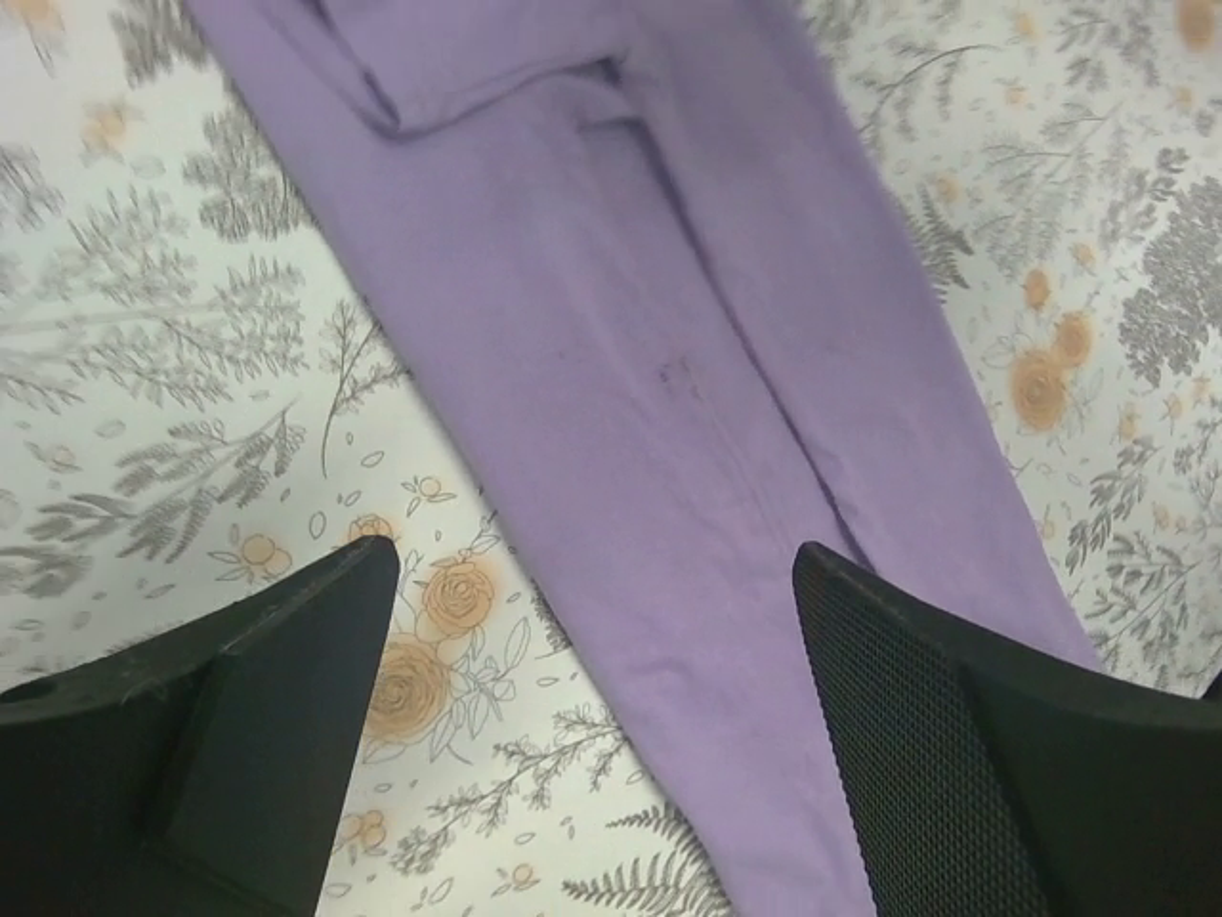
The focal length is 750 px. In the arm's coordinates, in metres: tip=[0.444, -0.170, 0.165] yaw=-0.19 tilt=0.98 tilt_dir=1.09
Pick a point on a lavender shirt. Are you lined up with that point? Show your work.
Lavender shirt: pixel (608, 214)
Going straight down, the gripper lands at: (438, 528)
Offset right in the picture ≈ 0.069 m
Offset up in the picture ≈ 0.130 m
Picture right, in the arm's axes = (cos(yaw), sin(yaw)) = (cos(-0.19), sin(-0.19)) = (0.982, -0.189)
Picture up, in the arm's axes = (-sin(yaw), cos(yaw)) = (0.189, 0.982)
Move = offset right × picture right + offset up × picture up = 0.069 × (0.982, -0.189) + 0.130 × (0.189, 0.982) = (0.092, 0.115) m
Goal = tip + move = (0.444, -0.170) + (0.092, 0.115) = (0.536, -0.055) m
Length of the move = √(0.092² + 0.115²) = 0.147 m
Lined up (within 0.02 m)? 0.147 ≥ 0.02, so no
